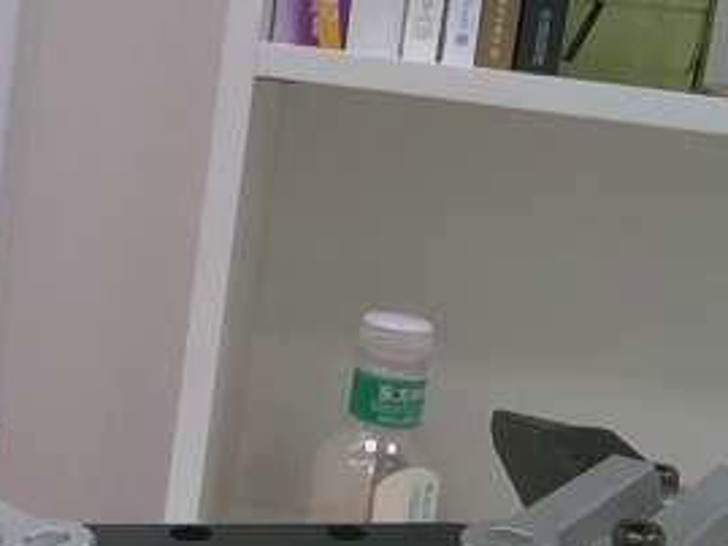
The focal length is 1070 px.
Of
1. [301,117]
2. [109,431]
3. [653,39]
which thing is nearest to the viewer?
[653,39]

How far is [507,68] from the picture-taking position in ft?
1.97

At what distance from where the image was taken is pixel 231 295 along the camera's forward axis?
0.61 metres

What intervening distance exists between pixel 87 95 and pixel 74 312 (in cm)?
17.3

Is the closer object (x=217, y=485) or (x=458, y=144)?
(x=217, y=485)

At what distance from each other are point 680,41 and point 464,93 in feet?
0.60

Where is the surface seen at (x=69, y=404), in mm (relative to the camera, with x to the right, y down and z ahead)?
(-237, 106, 843)

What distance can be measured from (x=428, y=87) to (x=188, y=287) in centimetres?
34.6

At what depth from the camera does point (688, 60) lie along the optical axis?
0.66 metres

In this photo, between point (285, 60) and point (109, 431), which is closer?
point (285, 60)

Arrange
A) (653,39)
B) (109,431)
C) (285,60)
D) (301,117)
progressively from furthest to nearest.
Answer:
(109,431) → (301,117) → (653,39) → (285,60)

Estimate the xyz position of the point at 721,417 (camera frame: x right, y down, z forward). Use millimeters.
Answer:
(253, 102, 828)

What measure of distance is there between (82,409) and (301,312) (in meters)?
0.20

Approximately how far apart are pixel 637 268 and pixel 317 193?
0.24 m

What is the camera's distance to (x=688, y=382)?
2.701 ft

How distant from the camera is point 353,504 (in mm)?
592

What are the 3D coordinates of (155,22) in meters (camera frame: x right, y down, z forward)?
(-0.159, -0.192, 0.792)

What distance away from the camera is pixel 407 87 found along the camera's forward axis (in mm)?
549

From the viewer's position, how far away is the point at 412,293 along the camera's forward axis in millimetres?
811

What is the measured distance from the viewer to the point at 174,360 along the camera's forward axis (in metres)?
0.84

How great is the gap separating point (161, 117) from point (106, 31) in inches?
3.12

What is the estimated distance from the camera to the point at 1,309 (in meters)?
0.83

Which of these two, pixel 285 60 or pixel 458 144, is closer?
pixel 285 60
